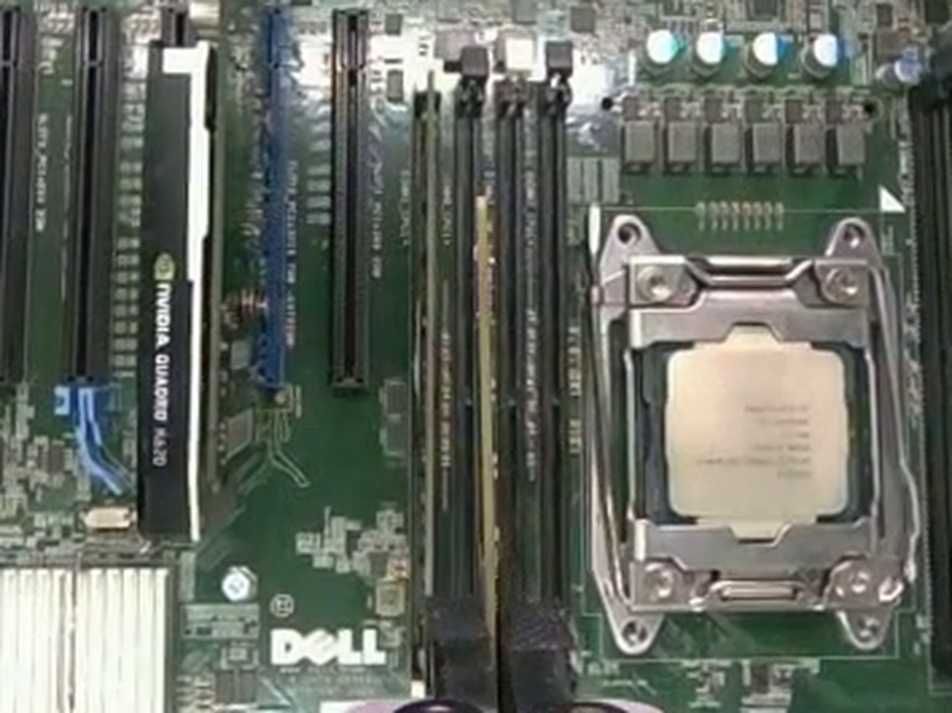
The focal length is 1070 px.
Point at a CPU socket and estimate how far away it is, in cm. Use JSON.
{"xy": [748, 480], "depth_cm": 24.8}
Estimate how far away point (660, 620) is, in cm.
24.9
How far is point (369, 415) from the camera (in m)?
0.254
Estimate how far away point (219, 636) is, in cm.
24.7
